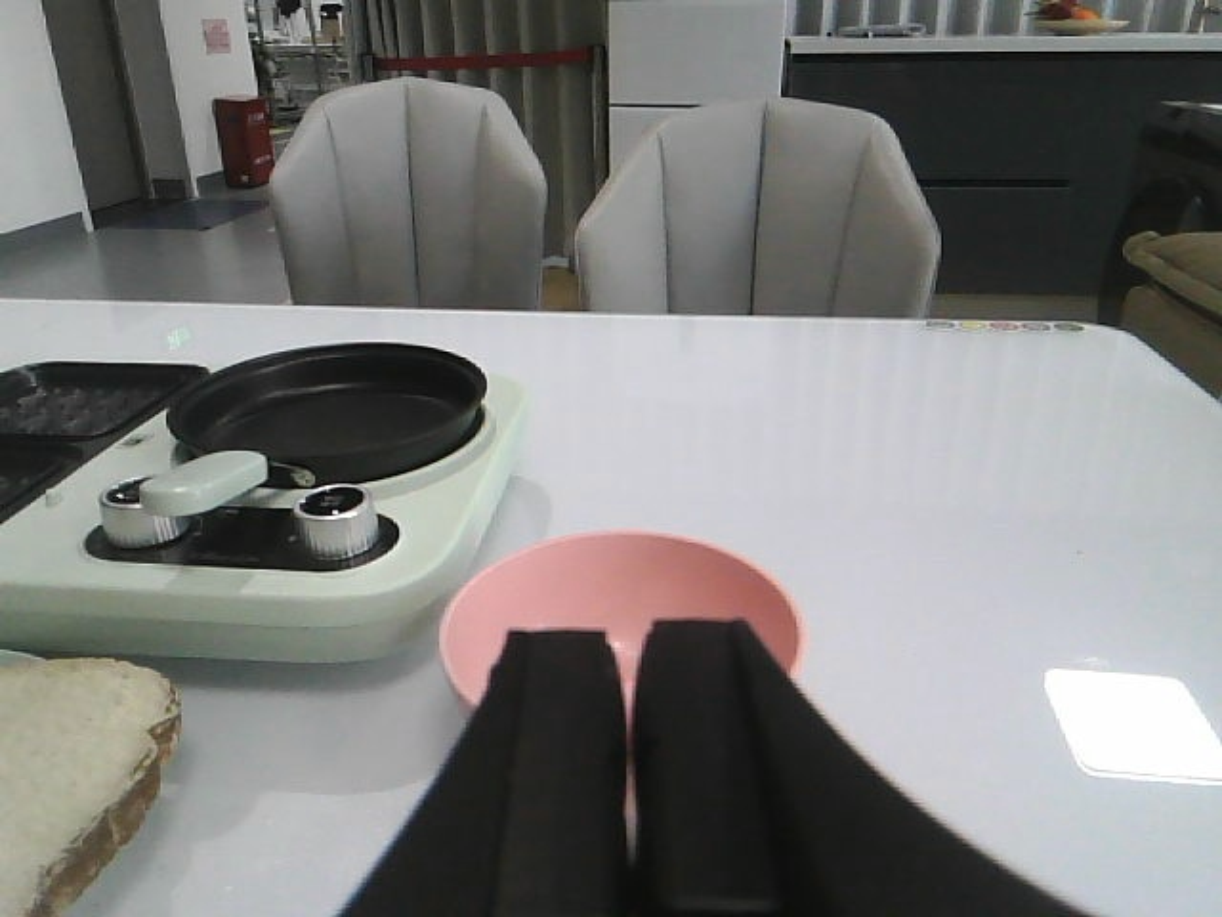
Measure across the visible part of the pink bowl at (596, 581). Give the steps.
True size ≈ 13.3 cm
Edges: (441, 622), (796, 609)
Apparent size = √((796 - 441)² + (622 - 609)²) = 355 px
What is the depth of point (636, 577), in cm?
40.2
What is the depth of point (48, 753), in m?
0.316
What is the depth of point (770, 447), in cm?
62.1
